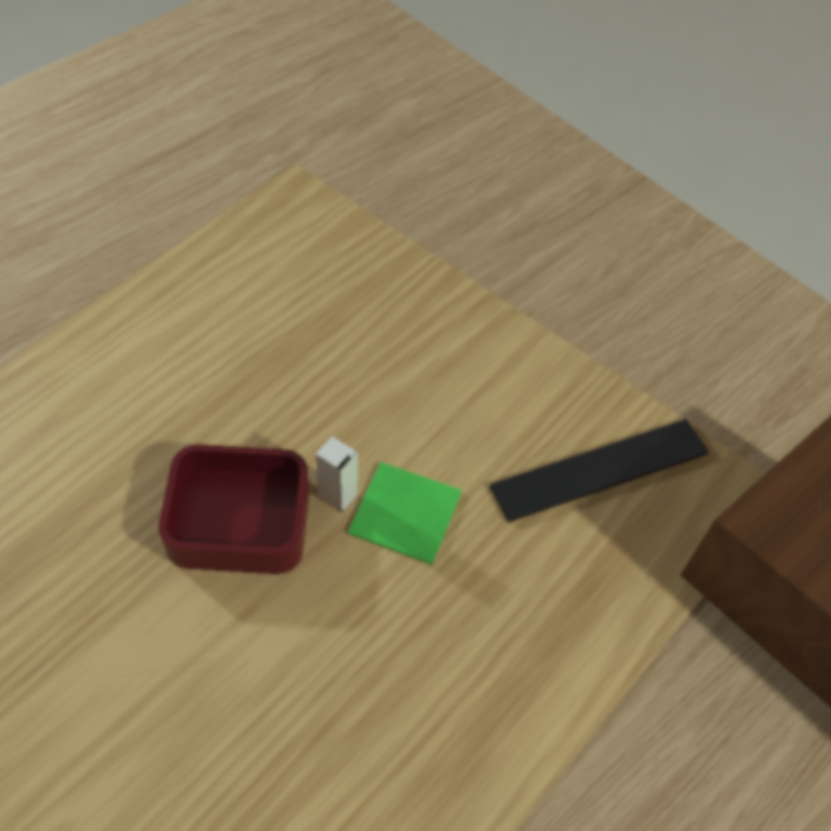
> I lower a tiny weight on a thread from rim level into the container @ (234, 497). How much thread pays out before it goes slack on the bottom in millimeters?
22
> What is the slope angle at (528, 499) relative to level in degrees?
0
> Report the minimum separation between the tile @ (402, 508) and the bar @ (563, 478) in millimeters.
18
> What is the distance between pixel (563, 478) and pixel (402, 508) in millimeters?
103
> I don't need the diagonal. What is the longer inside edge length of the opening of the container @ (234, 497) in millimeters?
74
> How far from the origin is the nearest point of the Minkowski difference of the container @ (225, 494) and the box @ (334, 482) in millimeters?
6
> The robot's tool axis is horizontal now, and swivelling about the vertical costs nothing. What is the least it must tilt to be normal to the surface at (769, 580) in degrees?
0
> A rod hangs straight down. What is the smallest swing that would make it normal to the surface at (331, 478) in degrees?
90
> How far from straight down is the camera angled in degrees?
35
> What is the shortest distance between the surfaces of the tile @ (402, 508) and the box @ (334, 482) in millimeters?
5
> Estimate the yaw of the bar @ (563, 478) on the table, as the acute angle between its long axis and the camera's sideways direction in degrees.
23
